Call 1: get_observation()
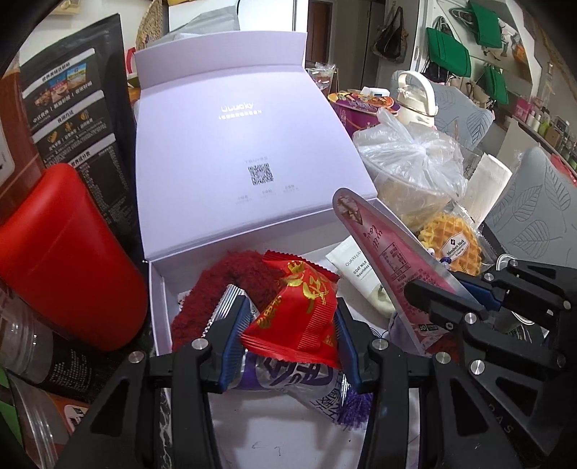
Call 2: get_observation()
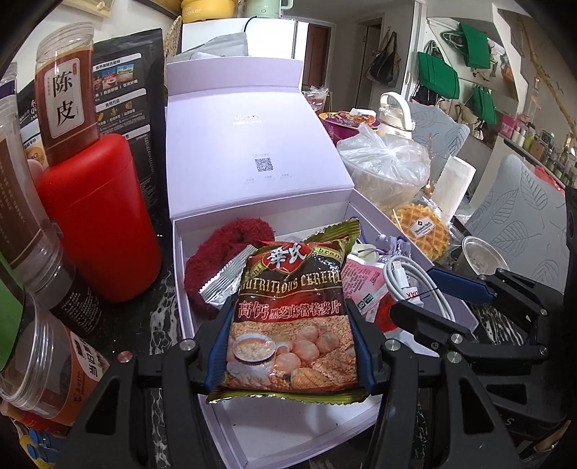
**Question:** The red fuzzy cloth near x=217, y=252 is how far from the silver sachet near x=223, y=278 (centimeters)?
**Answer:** Approx. 4.6 centimeters.

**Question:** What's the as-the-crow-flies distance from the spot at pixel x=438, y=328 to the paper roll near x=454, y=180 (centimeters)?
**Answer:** Approx. 29.6 centimeters.

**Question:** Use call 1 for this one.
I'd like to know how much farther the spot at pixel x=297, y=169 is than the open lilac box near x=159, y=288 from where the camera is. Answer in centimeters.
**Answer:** Approx. 4.4 centimeters.

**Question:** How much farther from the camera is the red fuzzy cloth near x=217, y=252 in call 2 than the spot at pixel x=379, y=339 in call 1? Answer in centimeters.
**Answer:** 10.6 centimeters.

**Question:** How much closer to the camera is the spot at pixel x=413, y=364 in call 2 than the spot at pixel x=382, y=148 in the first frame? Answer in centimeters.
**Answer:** 14.7 centimeters.

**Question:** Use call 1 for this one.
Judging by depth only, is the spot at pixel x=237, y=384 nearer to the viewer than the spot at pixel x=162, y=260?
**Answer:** Yes.

